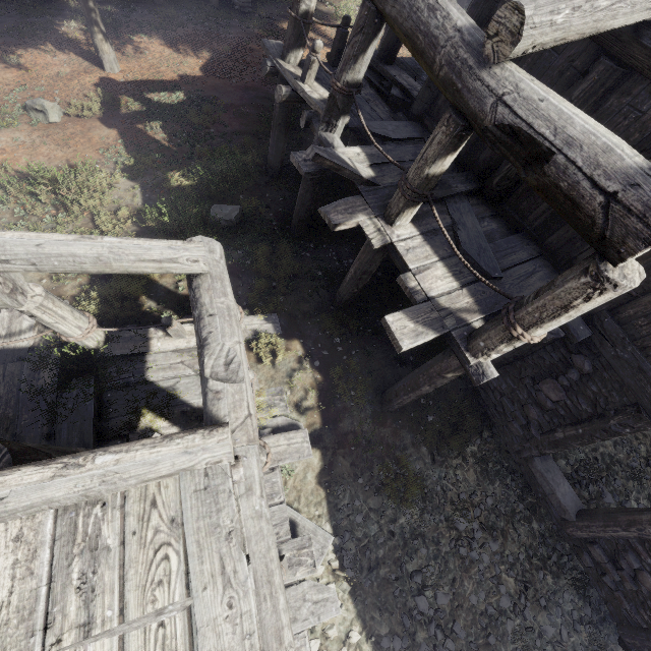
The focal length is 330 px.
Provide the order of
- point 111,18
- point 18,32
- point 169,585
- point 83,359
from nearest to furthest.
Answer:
point 169,585 < point 83,359 < point 18,32 < point 111,18

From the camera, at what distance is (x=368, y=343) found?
6.84 m

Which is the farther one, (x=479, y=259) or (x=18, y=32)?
(x=18, y=32)

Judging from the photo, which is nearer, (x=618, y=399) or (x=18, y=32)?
(x=618, y=399)

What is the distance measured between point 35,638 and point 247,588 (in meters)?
1.32

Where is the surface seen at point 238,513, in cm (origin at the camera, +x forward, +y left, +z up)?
(297, 79, -171)

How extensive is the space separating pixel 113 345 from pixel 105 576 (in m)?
4.25

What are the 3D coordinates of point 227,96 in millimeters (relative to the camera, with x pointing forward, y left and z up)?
(11039, 3329, 7779)

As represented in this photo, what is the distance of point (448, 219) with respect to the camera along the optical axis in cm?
530

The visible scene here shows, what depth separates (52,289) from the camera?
258 inches

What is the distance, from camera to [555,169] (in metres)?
2.78

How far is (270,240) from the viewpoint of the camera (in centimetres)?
794

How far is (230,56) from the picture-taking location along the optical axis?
1235 cm

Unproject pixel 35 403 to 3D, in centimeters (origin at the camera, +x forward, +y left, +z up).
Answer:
(518, 462, -124)

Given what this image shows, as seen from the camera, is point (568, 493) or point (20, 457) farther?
point (568, 493)

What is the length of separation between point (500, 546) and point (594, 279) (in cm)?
631

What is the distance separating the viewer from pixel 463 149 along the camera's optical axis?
6035 millimetres

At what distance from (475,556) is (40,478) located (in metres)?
7.24

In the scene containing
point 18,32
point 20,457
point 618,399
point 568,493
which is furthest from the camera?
point 18,32

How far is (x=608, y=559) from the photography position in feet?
18.4

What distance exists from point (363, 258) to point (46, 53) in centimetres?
1346

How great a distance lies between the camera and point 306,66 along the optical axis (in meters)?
6.07

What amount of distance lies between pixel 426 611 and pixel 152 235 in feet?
31.3
